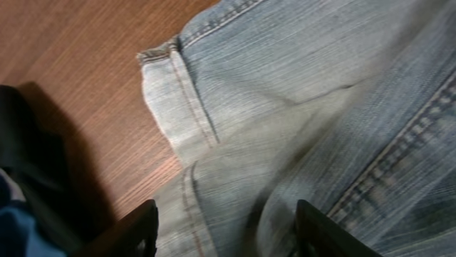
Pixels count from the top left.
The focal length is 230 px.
**Question:** Left or right of the claw is the black garment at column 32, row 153?
**Answer:** The answer is left.

**Question:** How far is it, along the gripper's heading, from the fingertips to the black garment in mm?
**Answer:** Roughly 68mm.

